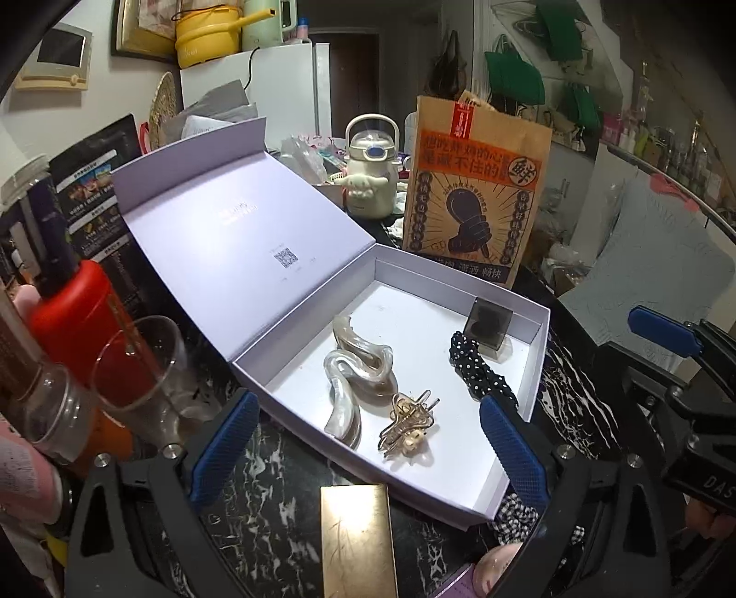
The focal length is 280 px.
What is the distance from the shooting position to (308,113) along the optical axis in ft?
2.512

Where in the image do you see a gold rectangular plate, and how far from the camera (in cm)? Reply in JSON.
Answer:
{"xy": [359, 538], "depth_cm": 13.1}

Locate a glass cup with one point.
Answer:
[138, 364]

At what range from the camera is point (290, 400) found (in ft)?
0.791

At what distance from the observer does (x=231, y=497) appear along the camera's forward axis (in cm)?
17.3

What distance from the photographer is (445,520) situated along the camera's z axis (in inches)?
6.35

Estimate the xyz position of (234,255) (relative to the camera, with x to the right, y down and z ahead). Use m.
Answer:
(-0.127, -0.053, 0.247)

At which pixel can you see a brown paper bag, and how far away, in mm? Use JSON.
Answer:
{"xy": [474, 203], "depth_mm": 280}

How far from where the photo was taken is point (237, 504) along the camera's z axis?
169 mm

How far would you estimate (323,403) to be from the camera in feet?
0.789

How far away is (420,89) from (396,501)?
296.2 centimetres

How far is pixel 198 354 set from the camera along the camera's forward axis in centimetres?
27.9

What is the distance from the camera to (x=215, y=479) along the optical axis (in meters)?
0.065

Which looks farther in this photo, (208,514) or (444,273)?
(444,273)

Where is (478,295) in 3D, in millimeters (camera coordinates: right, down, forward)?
(123, -18, 296)

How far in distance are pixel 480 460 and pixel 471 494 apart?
31mm

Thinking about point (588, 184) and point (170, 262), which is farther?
point (588, 184)

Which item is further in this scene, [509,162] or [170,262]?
[509,162]

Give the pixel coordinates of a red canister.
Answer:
[83, 313]

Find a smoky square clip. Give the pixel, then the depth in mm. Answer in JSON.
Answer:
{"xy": [490, 324], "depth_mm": 267}

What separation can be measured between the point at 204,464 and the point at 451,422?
0.688 feet

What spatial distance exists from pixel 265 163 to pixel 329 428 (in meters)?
0.334

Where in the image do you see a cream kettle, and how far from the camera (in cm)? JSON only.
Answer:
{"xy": [370, 175], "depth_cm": 43.5}
